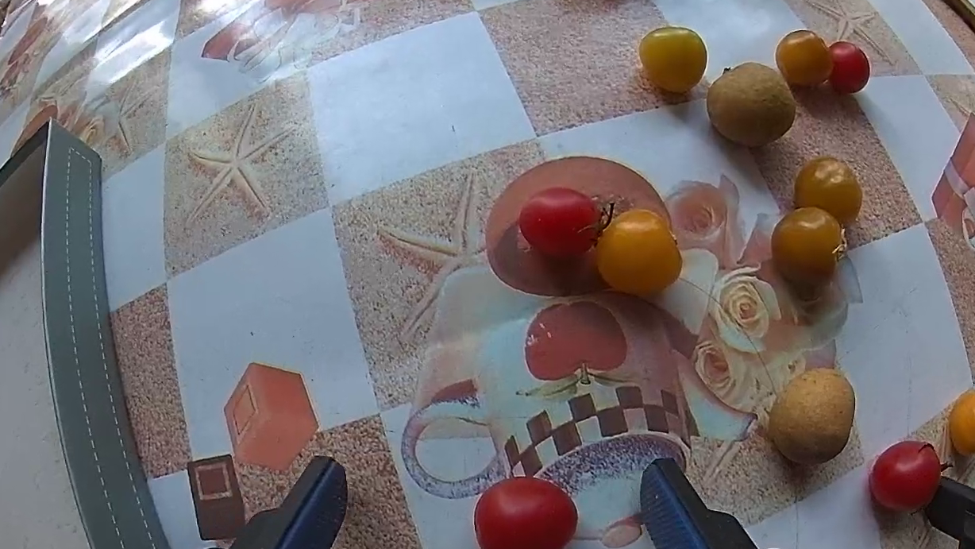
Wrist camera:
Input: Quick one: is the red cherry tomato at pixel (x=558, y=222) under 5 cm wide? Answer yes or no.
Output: yes
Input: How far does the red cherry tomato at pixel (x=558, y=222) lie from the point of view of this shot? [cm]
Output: approx. 11.7 cm
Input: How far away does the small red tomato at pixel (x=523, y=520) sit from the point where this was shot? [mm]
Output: approx. 105 mm
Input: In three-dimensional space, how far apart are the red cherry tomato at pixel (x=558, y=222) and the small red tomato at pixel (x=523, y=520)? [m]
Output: approx. 0.071 m
